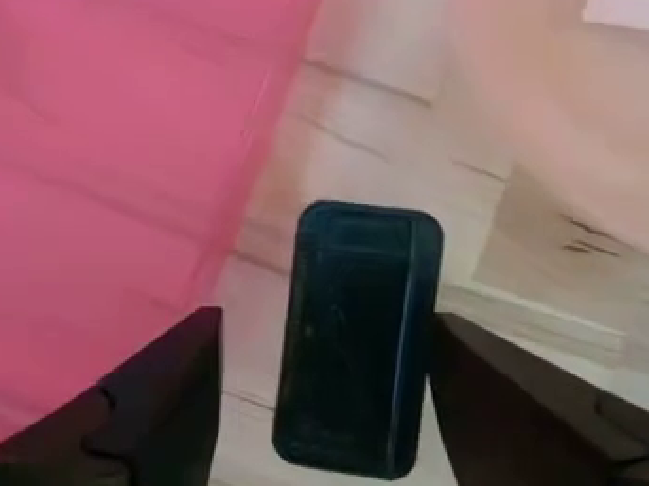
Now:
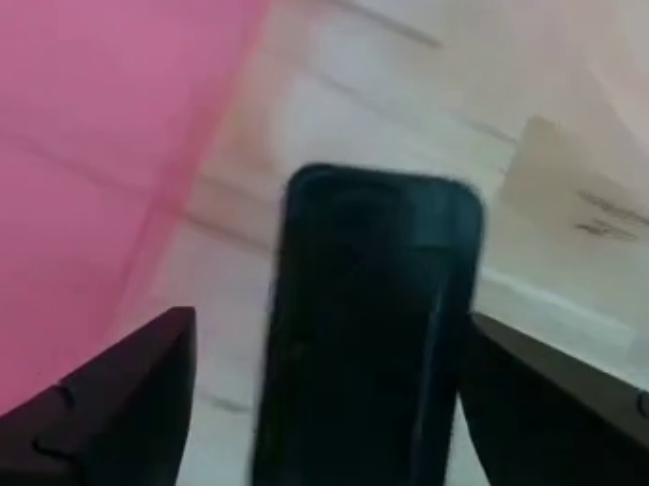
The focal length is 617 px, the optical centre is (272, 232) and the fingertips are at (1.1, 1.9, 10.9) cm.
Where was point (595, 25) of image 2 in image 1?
[561, 81]
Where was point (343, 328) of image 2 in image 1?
[338, 317]
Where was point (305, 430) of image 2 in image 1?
[310, 389]
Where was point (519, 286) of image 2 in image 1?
[512, 299]
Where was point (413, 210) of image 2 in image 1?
[387, 234]
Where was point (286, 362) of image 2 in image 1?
[299, 342]
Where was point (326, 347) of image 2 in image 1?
[326, 338]
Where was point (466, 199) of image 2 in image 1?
[429, 224]
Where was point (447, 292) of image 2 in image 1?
[415, 293]
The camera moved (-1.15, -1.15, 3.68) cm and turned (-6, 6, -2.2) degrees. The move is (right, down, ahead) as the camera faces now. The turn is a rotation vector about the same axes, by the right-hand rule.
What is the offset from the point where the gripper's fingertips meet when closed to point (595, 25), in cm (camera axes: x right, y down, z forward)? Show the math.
Match in image 1: (561, 81)
Lens distortion: small
With the camera's turn undone = (561, 81) rotated by (6, -6, 2.2) degrees = (500, 29)
Parallax in x = 500 - 595 = -95 px
Pixels from centre = 500 - 272 = 228 px
Depth = (focal length · move right - pixels from centre · move ahead) / parallax = (617 · (-1.15) - 228 · 3.68) / (-95) = (-709.55 - 839.04) / (-95) = -1548.59 / (-95) = 16.3 cm
Right of the camera = (x - centre x) · depth / focal length = (595 - 272) · 16.3 / 617 = 8.5 cm
Down from the camera = (y - centre y) · depth / focal length = (25 - 232) · 16.3 / 617 = -5.5 cm
Offset = (right, down, depth) - fingertips = (8.5, -5.5, 16.3) - (1.1, 1.9, 10.9) = (7.4, -7.4, 5.4) cm
Between the fingers? no
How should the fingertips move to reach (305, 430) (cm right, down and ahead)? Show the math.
Match in image 1: (310, 389)
Lens distortion: small
With the camera's turn undone = (310, 389) rotated by (6, -6, 2.2) degrees = (240, 322)
Parallax in y = 322 - 430 = -108 px
Pixels from centre = 322 - 232 = 90 px
Depth = (focal length · move down - pixels from centre · move ahead) / parallax = (617 · (-1.15) - 90 · 3.68) / (-108) = (-709.55 - 331.2) / (-108) = -1040.75 / (-108) = 9.6 cm
Right of the camera = (x - centre x) · depth / focal length = (305 - 272) · 9.6 / 617 = 0.5 cm
Down from the camera = (y - centre y) · depth / focal length = (430 - 232) · 9.6 / 617 = 3.1 cm
Offset = (right, down, depth) - fingertips = (0.5, 3.1, 9.6) - (1.1, 1.9, 10.9) = (-0.6, 1.2, -1.3) cm
Between the fingers? yes
